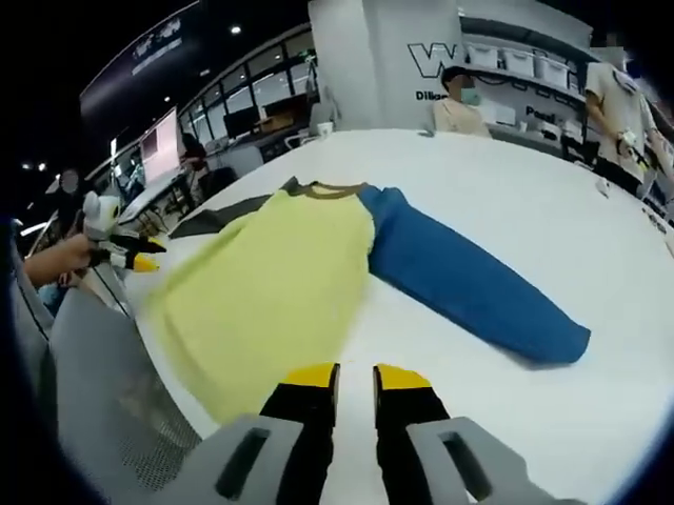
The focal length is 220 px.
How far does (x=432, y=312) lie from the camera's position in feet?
0.667

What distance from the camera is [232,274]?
0.967 feet

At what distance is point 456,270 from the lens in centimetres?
23.3

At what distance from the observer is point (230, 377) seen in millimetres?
178

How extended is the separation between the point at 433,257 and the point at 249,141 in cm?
249.3

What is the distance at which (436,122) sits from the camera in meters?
1.129

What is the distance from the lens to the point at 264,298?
25.0 cm

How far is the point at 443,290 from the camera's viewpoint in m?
0.217

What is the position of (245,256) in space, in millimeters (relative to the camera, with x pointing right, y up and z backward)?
(-157, 9, -321)

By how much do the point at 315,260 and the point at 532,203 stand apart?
16.95 inches

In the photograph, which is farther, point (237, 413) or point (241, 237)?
point (241, 237)

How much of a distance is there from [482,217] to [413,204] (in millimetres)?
122

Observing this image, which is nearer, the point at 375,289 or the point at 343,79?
the point at 375,289

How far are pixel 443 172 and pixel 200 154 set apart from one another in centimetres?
321.5

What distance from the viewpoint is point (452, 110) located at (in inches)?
42.18

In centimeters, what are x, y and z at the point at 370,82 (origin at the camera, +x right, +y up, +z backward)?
(26.2, 203.5, -190.6)

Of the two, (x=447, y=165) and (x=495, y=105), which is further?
(x=495, y=105)

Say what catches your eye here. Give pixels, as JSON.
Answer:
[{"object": "white round bench", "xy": [589, 264]}]
